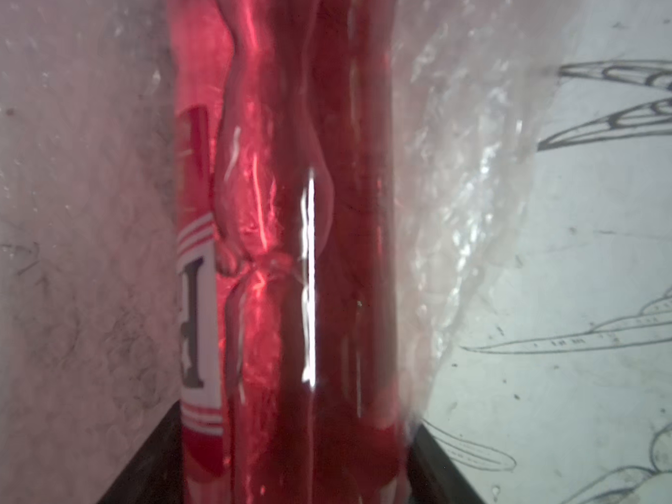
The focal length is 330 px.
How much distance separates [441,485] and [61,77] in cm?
15.4

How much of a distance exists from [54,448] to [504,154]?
0.594 ft

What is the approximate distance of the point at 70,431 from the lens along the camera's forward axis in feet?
0.37

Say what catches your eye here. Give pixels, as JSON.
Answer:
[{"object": "bottle", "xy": [298, 251]}]

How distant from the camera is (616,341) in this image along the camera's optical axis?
0.383 ft

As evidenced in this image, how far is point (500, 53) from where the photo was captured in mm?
106

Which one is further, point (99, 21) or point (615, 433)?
point (615, 433)

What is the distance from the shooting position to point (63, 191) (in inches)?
4.10

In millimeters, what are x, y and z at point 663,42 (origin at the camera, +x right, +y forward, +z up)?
(97, 109, 59)

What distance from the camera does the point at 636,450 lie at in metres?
0.12

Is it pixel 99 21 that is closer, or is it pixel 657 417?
pixel 99 21

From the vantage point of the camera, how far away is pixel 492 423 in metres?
0.12

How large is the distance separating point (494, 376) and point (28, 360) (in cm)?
16.1

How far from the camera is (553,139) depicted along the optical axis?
0.360 ft

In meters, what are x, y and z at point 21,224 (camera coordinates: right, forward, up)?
(-0.111, 0.104, 0.009)

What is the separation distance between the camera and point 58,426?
0.366ft

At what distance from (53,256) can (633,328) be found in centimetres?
19.2
